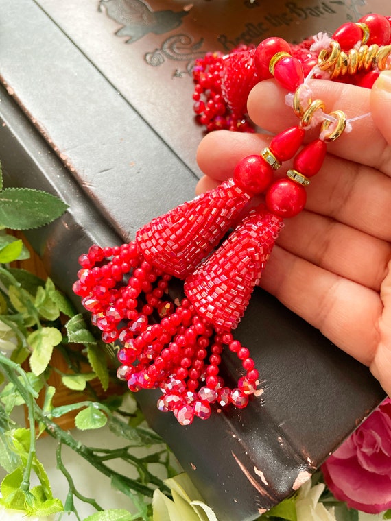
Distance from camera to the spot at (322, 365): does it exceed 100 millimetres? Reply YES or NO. YES
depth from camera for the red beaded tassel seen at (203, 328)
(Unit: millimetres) 217 millimetres
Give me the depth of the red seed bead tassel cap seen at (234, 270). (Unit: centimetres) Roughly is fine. 21 centimetres
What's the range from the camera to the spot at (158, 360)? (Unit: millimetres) 215 millimetres
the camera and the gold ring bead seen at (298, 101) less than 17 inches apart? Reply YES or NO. YES
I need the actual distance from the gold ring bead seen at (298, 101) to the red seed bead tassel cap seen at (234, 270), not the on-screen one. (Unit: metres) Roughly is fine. 0.05 metres
